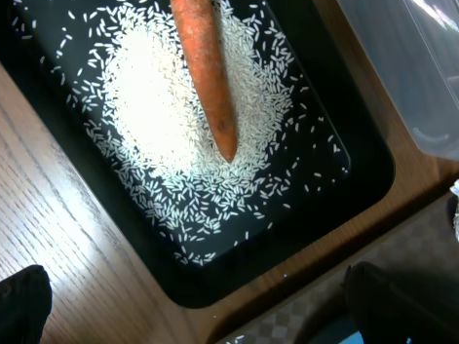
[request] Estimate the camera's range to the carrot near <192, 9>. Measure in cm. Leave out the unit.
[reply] 20.4
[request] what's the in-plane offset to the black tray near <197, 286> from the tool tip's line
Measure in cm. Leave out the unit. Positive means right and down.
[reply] 0.1, 12.2
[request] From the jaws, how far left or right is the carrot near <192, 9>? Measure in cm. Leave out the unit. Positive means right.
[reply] -0.2
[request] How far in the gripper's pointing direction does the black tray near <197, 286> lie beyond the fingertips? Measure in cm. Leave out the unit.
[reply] 11.4
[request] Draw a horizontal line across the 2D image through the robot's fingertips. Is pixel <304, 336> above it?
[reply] no
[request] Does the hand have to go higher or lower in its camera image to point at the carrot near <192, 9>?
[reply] up
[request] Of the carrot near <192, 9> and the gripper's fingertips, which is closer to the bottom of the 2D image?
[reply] the gripper's fingertips
